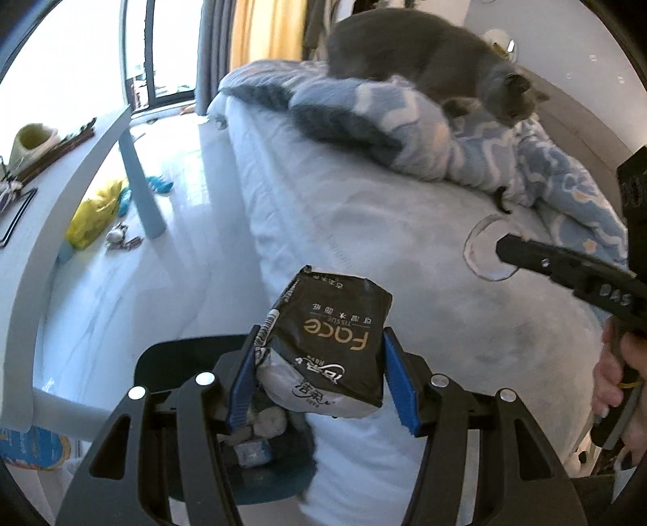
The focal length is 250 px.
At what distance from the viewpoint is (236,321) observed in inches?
23.71

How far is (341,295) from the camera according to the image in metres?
0.13

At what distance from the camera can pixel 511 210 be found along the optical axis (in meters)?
0.35

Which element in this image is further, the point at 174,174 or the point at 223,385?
the point at 174,174

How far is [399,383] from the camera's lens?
85 mm

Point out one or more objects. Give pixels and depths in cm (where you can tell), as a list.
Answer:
- blue patterned blanket [425,134]: 23.5 cm
- dark bin [162,356]: 27.3 cm
- grey cat [437,61]
- black tissue pack [332,336]: 11.0 cm
- pale table [73,170]
- yellow bag [95,213]

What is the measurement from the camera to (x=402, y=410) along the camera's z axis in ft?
0.26

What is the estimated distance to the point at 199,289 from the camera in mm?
636

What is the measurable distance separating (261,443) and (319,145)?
1.799 ft

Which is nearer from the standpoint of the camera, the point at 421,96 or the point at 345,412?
the point at 345,412

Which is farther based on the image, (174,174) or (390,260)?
(174,174)

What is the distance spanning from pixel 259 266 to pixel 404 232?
561mm

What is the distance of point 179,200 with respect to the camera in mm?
837

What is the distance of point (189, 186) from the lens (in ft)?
2.94

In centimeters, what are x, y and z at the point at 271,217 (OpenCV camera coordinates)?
(-6.9, -7.0, 33.7)

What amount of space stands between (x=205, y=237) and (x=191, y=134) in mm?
931

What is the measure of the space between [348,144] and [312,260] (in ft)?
0.61

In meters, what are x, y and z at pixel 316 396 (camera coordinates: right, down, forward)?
(-0.002, 0.051, 0.089)
